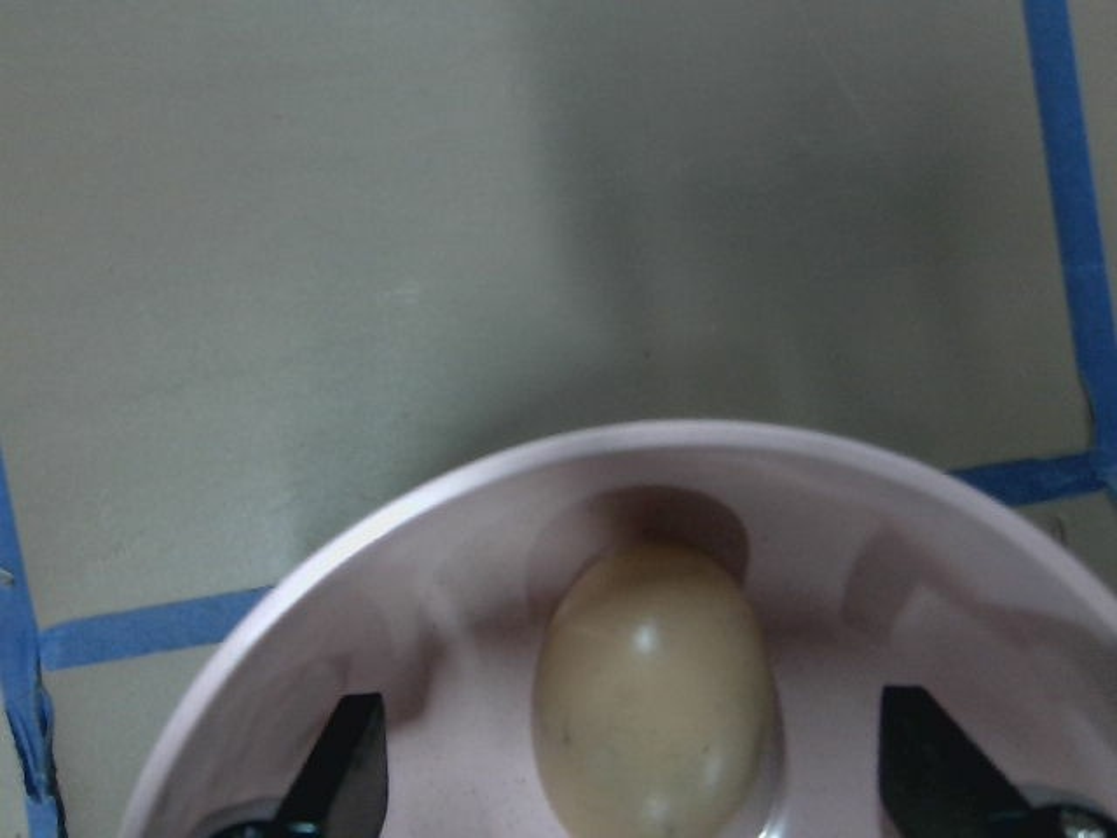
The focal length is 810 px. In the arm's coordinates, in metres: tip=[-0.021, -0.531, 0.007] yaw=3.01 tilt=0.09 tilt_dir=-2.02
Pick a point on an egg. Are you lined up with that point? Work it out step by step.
Egg: pixel (653, 706)
Where the gripper would land: (625, 711)
Error right in the picture: about 0.002 m
Error up in the picture: about 0.010 m
Picture right, in the arm's axes = (cos(yaw), sin(yaw)) = (cos(3.01), sin(3.01)) = (-0.991, 0.131)
Picture up, in the arm's axes = (-sin(yaw), cos(yaw)) = (-0.131, -0.991)
Move = error right * picture right + error up * picture up = 0.002 * (-0.991, 0.131) + 0.010 * (-0.131, -0.991) = (-0.003, -0.010) m
New position = tip + move = (-0.021, -0.531) + (-0.003, -0.010) = (-0.024, -0.541) m
Length of the move = sqrt((-0.003)^2 + (-0.010)^2) = 0.010 m
Lined up (within 0.02 m)? 0.010 < 0.02, so yes
